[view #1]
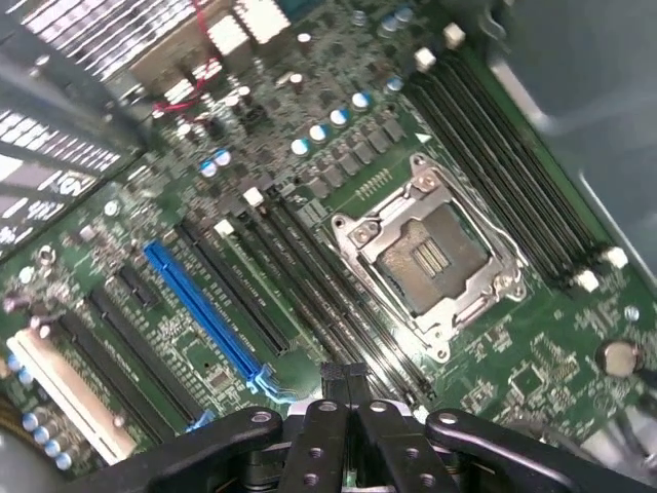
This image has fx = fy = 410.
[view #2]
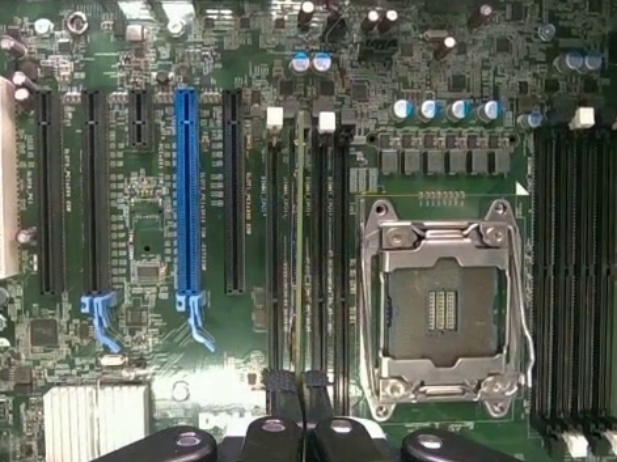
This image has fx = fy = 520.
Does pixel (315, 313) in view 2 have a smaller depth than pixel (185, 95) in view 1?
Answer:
no
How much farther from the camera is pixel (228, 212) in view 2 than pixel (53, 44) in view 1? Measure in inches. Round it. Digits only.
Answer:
3
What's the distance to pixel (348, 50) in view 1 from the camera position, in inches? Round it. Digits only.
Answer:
9
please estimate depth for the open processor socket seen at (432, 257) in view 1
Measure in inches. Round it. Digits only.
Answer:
9
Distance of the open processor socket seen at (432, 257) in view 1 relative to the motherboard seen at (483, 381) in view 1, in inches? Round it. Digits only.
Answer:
3
